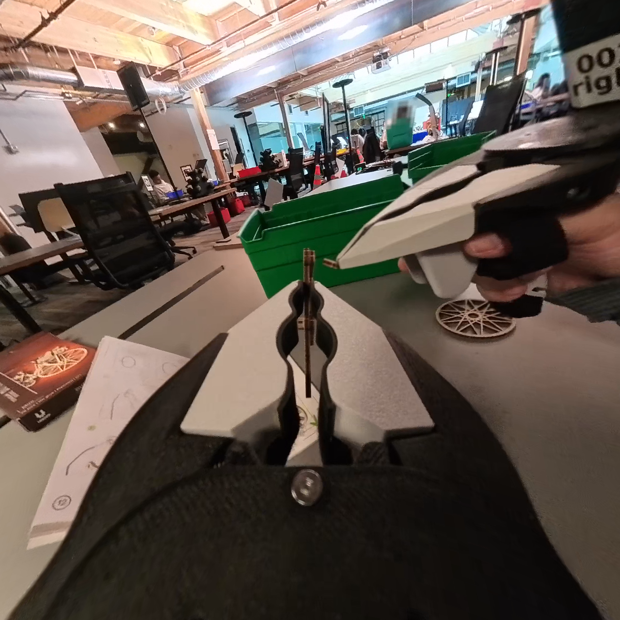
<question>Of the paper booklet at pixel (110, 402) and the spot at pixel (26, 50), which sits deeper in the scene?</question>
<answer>The spot at pixel (26, 50)</answer>
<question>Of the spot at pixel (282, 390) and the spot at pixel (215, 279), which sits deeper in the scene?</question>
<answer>The spot at pixel (215, 279)</answer>
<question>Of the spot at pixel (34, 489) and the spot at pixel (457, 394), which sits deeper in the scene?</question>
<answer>The spot at pixel (34, 489)</answer>
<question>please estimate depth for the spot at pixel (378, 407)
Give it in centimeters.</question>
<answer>6.9 centimeters</answer>
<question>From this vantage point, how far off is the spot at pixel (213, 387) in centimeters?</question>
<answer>7.5 centimeters</answer>
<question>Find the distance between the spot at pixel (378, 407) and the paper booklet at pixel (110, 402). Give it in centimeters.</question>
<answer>19.6 centimeters</answer>
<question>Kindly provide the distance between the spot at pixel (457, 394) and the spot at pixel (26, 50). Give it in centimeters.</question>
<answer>697.9 centimeters</answer>
